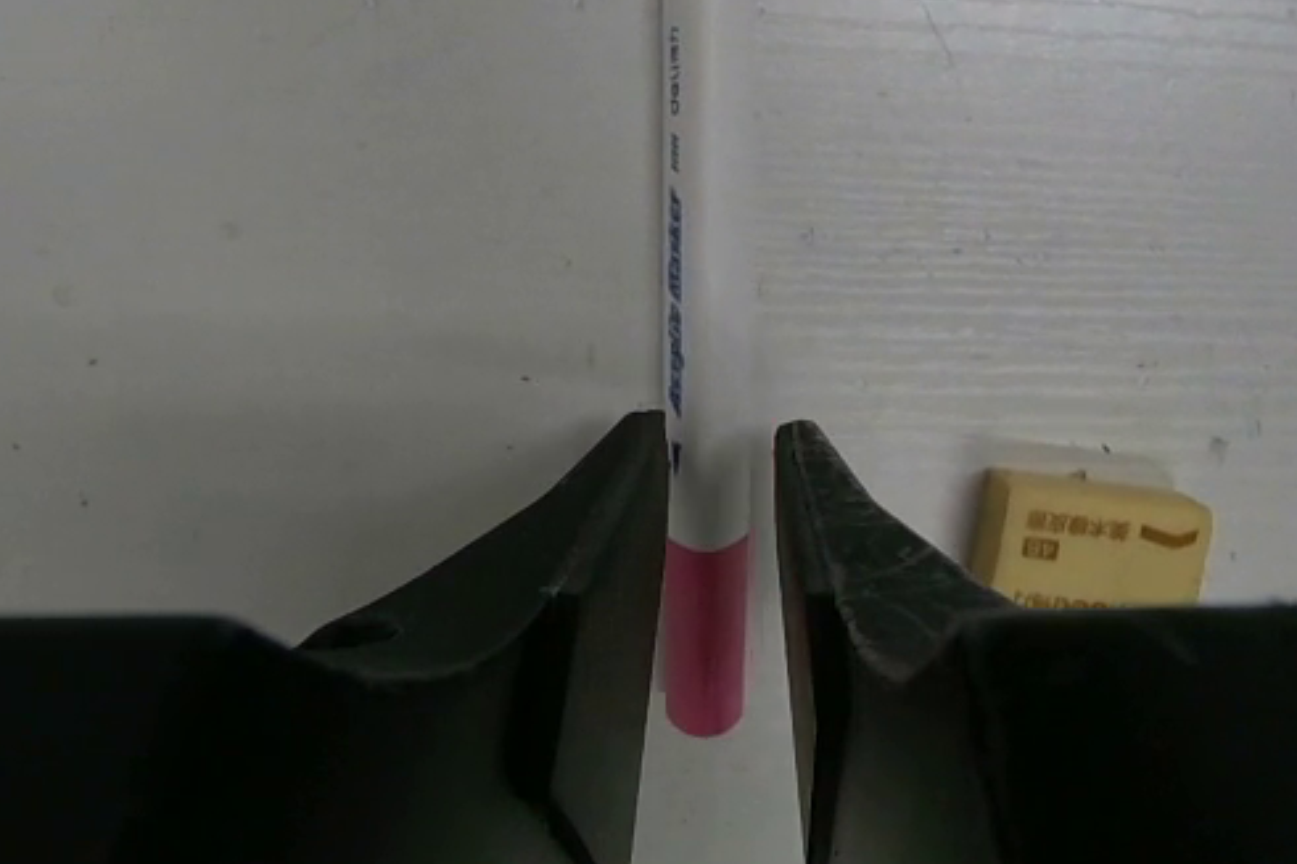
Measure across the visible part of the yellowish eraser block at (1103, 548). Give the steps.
True span ≈ 3.4 cm
Edge pixels: (978, 533), (1204, 561)
Span in the image = √((1204 − 978)² + (561 − 533)²) = 228 px
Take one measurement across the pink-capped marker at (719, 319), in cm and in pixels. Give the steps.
True span ≈ 1.3 cm
Edge pixels: (665, 319), (752, 319)
Span in the image = 752 − 665 = 87 px
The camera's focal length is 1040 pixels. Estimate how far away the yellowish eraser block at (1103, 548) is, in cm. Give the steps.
Distance from the camera = focal length × true span / span in the image = 1040 × 3.4 / 228 = 15.5 cm
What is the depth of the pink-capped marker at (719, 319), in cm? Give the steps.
Distance from the camera = focal length × true span / span in the image = 1040 × 1.3 / 87 = 15.5 cm
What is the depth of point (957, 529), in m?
0.165
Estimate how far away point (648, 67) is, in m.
0.153
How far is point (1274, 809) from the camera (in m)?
0.030
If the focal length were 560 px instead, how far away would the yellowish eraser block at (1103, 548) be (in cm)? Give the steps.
Distance from the camera = focal length × true span / span in the image = 560 × 3.4 / 228 = 8.4 cm
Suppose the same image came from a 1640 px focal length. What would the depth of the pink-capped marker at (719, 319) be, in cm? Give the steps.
Distance from the camera = focal length × true span / span in the image = 1640 × 1.3 / 87 = 24.5 cm
